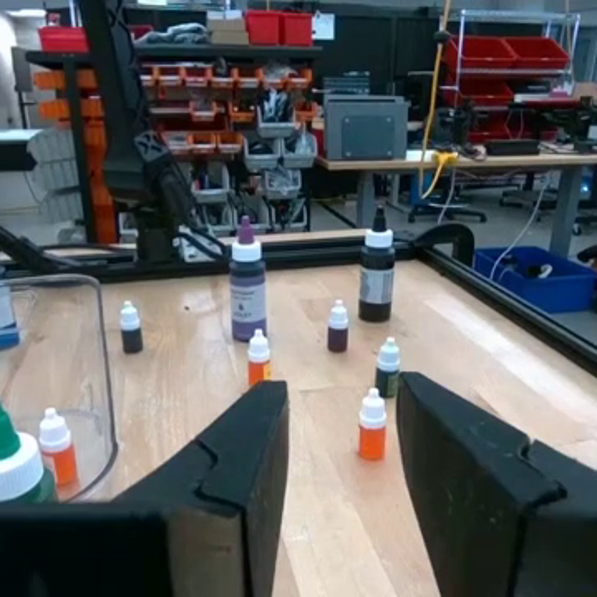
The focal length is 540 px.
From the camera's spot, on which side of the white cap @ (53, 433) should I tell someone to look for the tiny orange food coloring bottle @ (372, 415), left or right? right
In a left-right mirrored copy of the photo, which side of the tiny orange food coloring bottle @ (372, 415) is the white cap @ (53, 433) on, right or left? right
